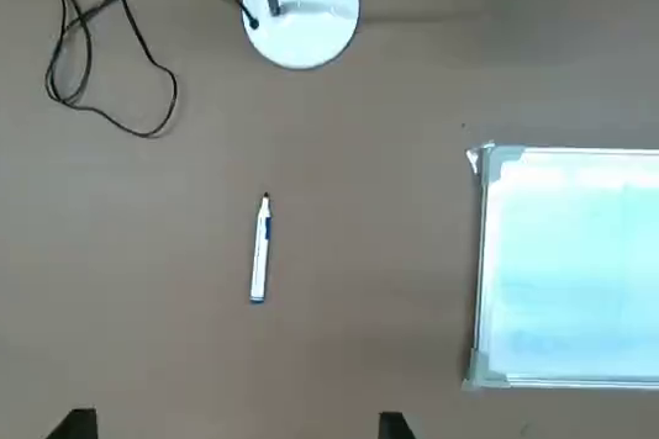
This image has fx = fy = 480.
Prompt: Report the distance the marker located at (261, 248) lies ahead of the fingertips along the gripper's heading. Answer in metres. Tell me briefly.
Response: 0.443 m or so.

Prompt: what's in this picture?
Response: a white and blue marker lies on a brownish surface, with a looped black cable, a round white base and a pale, shiny framed board around the edges.

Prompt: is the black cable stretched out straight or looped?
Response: it's loosely looped on the surface.

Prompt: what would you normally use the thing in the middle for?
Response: writing or drawing

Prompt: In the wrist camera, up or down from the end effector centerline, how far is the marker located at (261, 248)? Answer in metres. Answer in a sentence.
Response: Move 0.013 m up.

